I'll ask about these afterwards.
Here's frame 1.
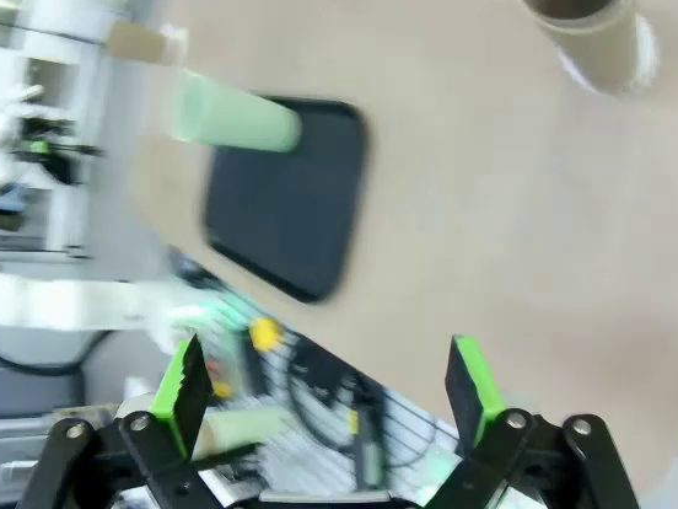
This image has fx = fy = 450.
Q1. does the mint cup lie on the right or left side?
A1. left

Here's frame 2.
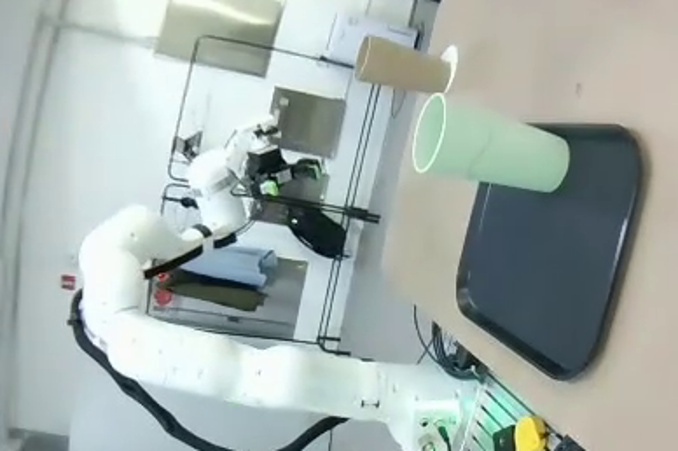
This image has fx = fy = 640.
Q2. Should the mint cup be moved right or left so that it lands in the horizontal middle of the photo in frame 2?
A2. left

